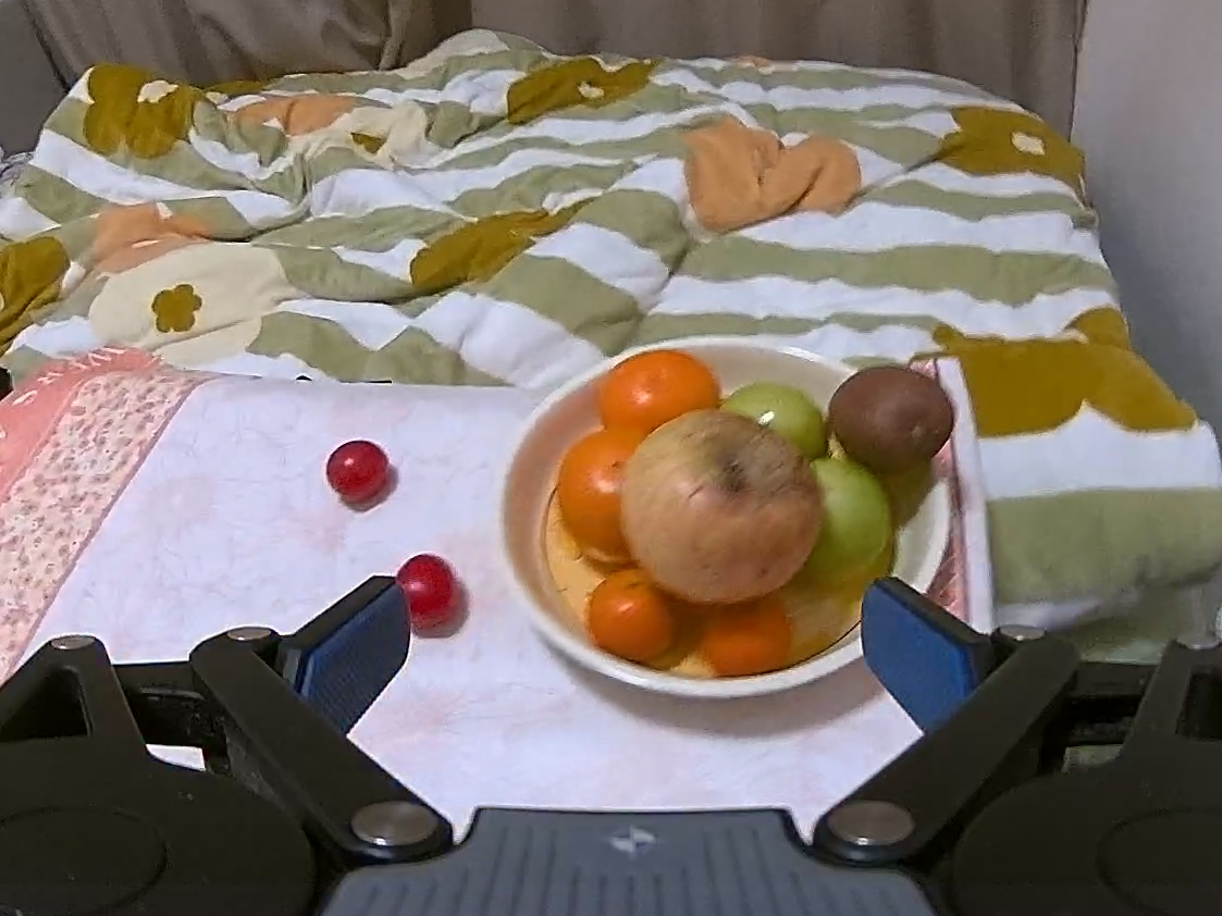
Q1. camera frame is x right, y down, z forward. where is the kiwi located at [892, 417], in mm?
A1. (109, 8, 324)

